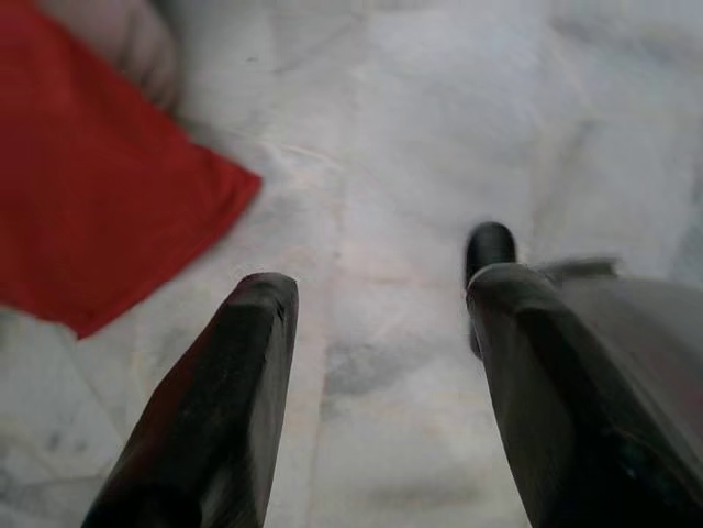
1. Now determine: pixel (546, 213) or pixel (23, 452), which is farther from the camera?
Of the two, pixel (546, 213) and pixel (23, 452), the farther is pixel (23, 452).
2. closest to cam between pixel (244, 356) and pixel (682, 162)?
Depth-wise, of pixel (244, 356) and pixel (682, 162), the nearer is pixel (244, 356).
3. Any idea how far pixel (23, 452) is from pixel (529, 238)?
A string stretched from pixel (23, 452) to pixel (529, 238) would measure 987 millimetres.
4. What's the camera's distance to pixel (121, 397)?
Measured from the camera, pixel (121, 397) is 794 millimetres away.
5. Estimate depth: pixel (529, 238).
From the viewpoint of this photo, pixel (529, 238) is 625 millimetres away.
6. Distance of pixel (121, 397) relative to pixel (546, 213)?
Straight-line distance, pixel (546, 213) to pixel (121, 397): 771 millimetres.
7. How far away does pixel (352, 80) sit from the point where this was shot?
Pixel (352, 80) sits 650 millimetres from the camera.
